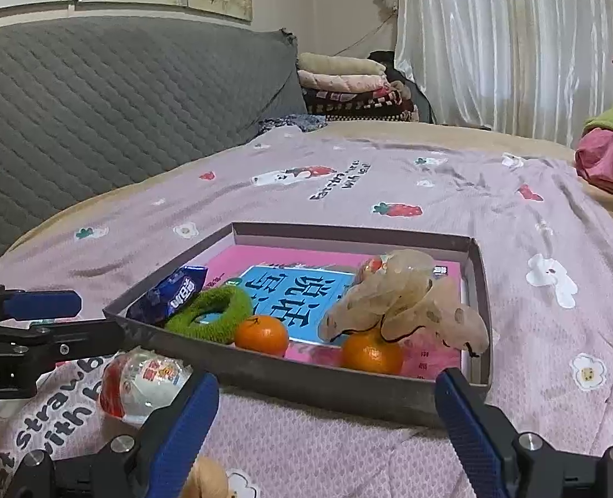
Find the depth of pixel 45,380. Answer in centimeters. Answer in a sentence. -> Pixel 45,380 is at a depth of 21.6 centimeters.
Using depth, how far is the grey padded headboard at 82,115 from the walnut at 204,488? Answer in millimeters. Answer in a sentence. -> The estimated distance from the walnut at 204,488 to the grey padded headboard at 82,115 is 920 millimeters.
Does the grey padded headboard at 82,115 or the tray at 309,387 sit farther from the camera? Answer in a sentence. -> In terms of distance to the camera, between the grey padded headboard at 82,115 and the tray at 309,387 the larger belongs to the grey padded headboard.
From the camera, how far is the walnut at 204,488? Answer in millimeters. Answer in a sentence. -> In this image, the depth of the walnut at 204,488 is roughly 133 millimeters.
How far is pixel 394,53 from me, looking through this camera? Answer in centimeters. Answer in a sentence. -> From where the picture was taken, pixel 394,53 is about 234.4 centimeters away.
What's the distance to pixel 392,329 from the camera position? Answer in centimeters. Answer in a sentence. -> Pixel 392,329 sits 18.2 centimeters from the camera.
